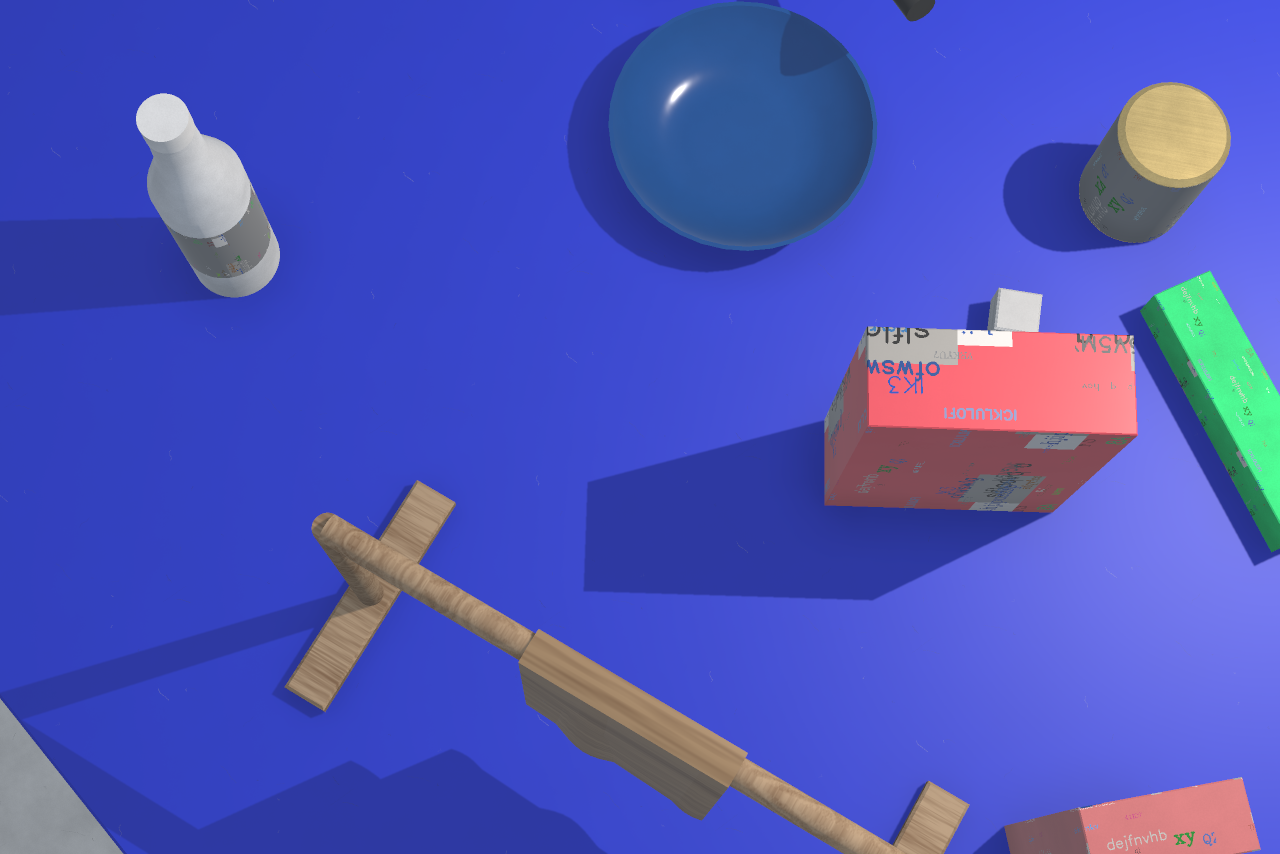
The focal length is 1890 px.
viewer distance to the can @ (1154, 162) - 122 cm
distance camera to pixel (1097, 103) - 135 cm
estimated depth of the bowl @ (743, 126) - 133 cm
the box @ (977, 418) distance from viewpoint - 107 cm
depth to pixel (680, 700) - 123 cm
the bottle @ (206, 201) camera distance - 115 cm
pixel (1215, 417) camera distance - 126 cm
